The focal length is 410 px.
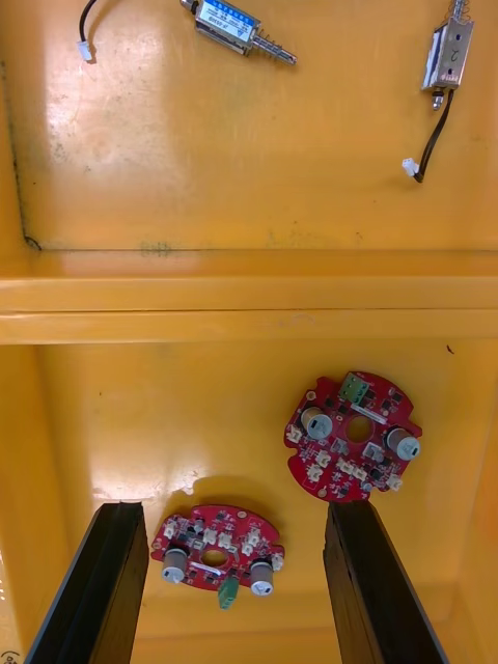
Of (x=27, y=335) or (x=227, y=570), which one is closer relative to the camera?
(x=27, y=335)

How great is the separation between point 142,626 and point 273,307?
29.5cm

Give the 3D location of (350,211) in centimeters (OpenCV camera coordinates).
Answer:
(6.5, -6.5, 23.7)

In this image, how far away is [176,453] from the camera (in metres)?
0.275

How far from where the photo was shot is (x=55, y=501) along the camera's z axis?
27.6 cm

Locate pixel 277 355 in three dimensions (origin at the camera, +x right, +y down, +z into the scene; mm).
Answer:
(24, 21, 259)

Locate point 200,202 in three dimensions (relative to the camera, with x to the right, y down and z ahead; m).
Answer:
(-0.022, -0.068, 0.232)

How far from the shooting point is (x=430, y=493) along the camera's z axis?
29.8cm

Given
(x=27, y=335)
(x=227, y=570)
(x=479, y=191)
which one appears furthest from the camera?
(x=227, y=570)

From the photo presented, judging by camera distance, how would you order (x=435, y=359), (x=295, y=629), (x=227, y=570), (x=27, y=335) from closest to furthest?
1. (x=27, y=335)
2. (x=435, y=359)
3. (x=227, y=570)
4. (x=295, y=629)

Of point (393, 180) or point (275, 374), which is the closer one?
point (393, 180)

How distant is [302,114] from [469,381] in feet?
0.664

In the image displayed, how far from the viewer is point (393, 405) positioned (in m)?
0.270

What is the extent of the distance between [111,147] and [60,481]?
0.219 meters

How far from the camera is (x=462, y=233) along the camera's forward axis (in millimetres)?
244

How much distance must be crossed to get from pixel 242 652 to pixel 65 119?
396mm

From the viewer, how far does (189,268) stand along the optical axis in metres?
0.199

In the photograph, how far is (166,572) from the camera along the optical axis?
0.279 metres

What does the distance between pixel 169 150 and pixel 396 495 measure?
278 mm

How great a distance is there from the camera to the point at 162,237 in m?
0.236

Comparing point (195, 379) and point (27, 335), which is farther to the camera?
point (195, 379)

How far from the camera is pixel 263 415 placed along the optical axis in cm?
27.0

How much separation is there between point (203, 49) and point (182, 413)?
210mm
